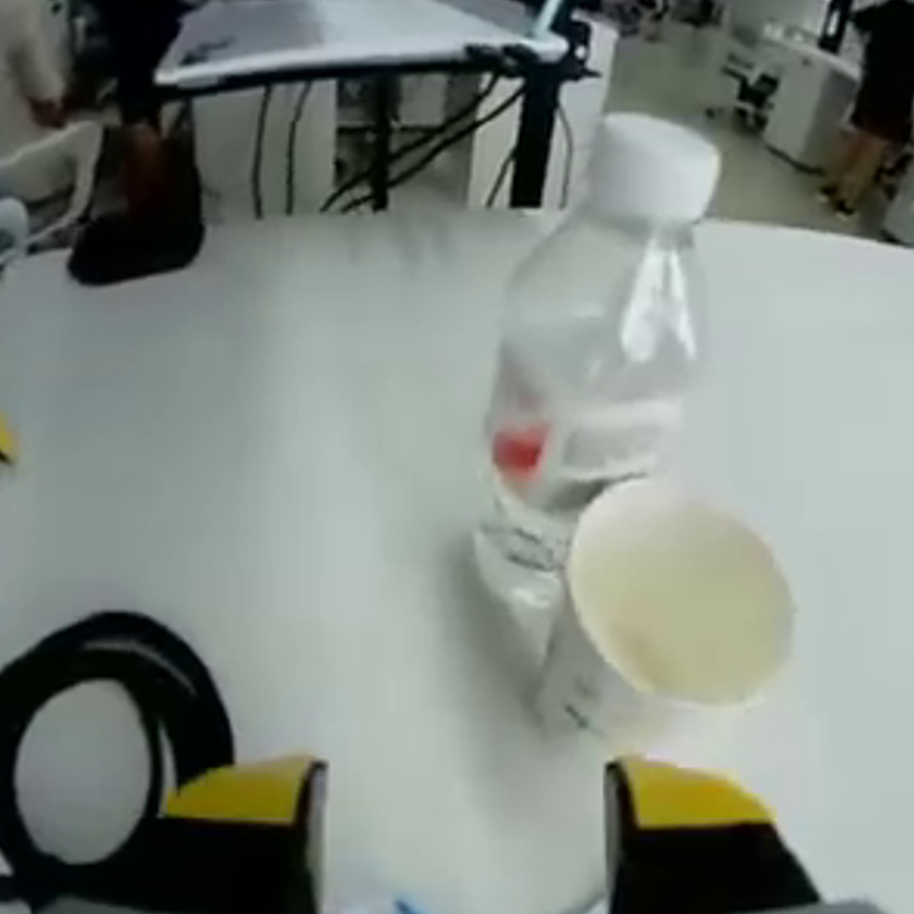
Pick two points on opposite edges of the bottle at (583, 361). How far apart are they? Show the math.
True size ≈ 5.4 cm
Opposite edges: (502, 348), (692, 379)
Apparent size = √((692 − 502)² + (379 − 348)²) = 193 px
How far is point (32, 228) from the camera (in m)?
1.223
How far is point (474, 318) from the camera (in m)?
0.382
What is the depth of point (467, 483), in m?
0.293
